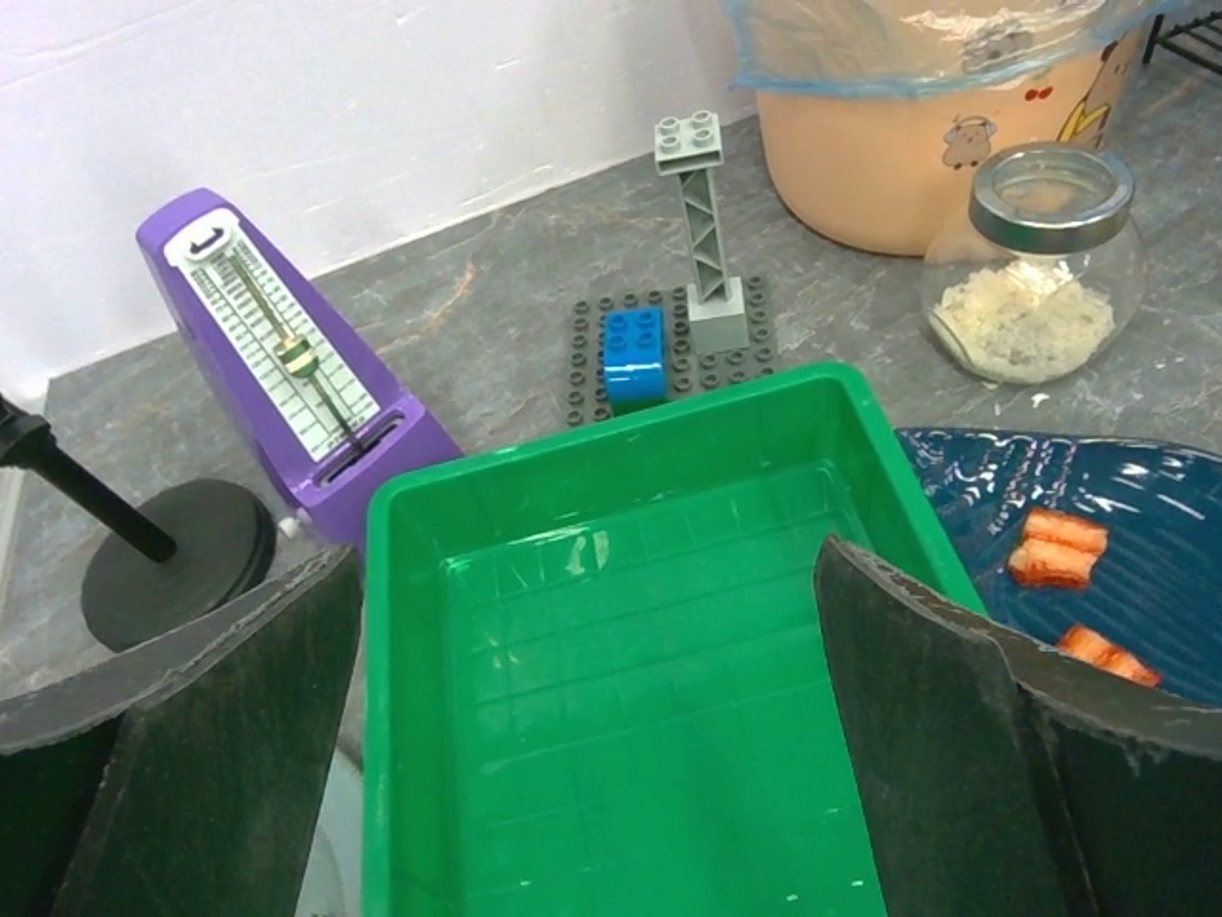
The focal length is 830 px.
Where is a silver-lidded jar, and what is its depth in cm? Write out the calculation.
Pixel: (1035, 262)
Endpoints: (1032, 144), (1032, 383)
Size in the image = 383 - 144 = 239 px
Physical size ≈ 11.7 cm
Distance = focal length · physical size / size in the image = 830 · 11.7 / 239 = 40.6 cm
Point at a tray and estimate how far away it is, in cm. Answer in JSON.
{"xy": [608, 774], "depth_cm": 35.7}
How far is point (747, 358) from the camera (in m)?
0.48
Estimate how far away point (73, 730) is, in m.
0.07
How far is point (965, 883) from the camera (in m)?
0.09
